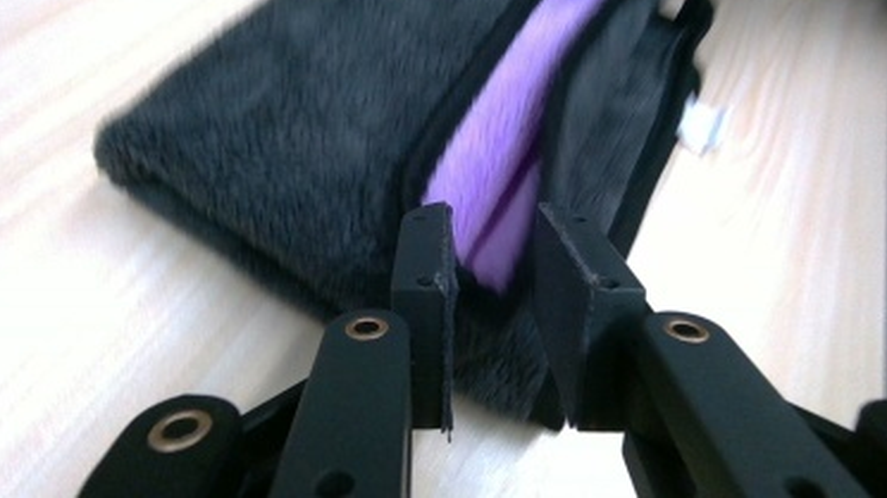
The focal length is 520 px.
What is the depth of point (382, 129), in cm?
16.9
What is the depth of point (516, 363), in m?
0.128
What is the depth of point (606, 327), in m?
0.076
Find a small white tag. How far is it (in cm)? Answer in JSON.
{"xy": [702, 122], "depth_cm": 22.2}
